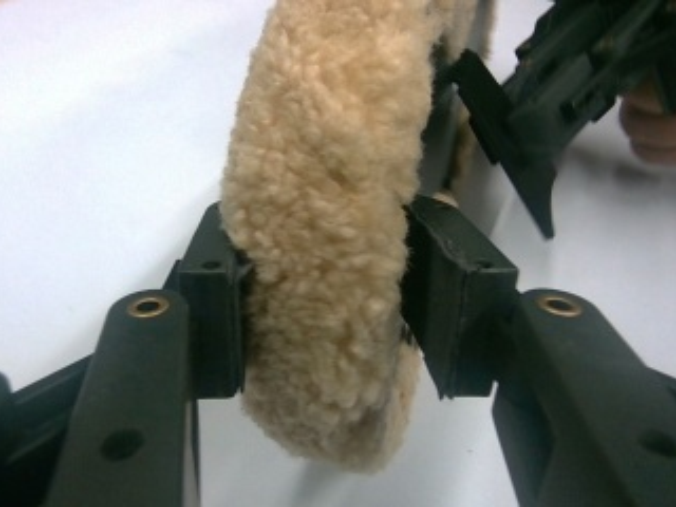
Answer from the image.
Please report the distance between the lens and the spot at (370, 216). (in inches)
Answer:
roughly 3.3 inches
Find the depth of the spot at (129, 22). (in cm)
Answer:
roughly 34.0 centimeters
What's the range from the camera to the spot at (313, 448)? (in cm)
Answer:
roughly 9.8 centimeters
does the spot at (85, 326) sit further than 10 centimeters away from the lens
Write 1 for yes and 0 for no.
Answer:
1
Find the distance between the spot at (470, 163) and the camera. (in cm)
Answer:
roughly 26.1 centimeters
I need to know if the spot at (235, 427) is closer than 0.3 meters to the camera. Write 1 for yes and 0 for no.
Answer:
1
